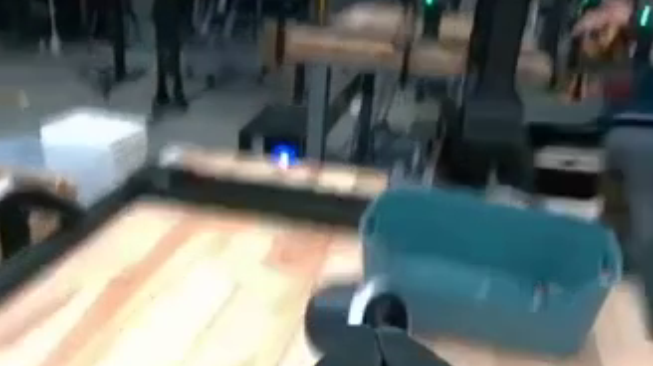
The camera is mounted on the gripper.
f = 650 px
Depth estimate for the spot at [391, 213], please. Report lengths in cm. Approximately 61.7 centimeters.
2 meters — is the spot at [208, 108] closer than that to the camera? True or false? false
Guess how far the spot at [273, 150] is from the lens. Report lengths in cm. The camera is 227.4 centimeters from the spot at [273, 150].
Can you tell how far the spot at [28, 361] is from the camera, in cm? About 45.6 centimeters.
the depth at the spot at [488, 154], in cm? That's 64.7 centimeters.
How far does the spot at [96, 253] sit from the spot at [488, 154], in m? Just about 0.397 meters.
